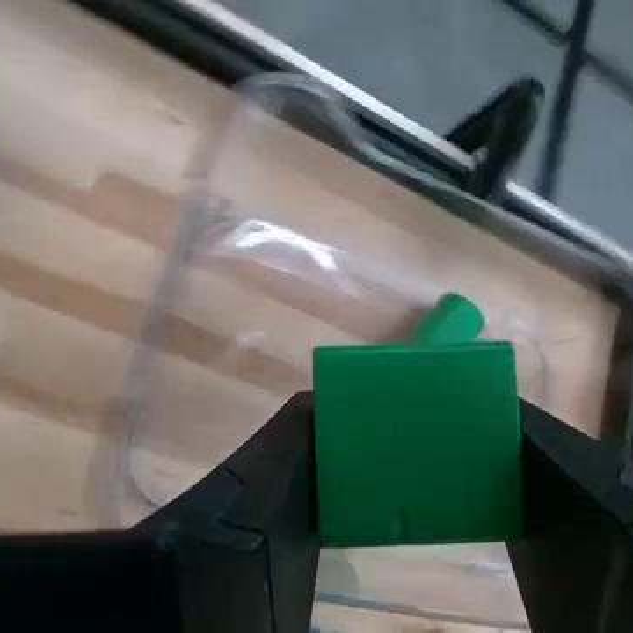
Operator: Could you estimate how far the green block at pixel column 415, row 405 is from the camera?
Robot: ~8.3 cm
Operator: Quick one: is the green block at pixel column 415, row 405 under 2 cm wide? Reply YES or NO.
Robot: NO
